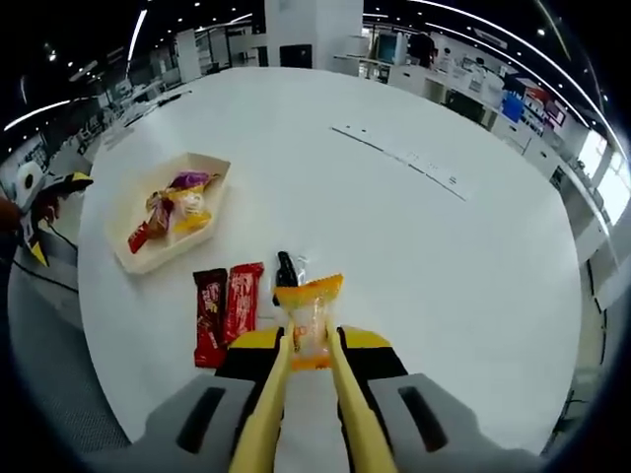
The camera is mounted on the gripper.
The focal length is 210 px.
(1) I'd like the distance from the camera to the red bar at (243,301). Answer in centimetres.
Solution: About 16.8 cm from the camera.
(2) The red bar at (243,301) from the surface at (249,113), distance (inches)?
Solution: They're about 19.1 in apart.
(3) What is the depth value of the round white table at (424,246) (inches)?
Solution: The camera is 8.7 in from the round white table at (424,246).
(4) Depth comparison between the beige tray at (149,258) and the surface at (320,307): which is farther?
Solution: The beige tray at (149,258) is the more distant one.
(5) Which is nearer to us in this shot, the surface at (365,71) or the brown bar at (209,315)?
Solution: The brown bar at (209,315) is in front.
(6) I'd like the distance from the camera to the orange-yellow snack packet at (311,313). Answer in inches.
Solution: It's 5.0 in away.
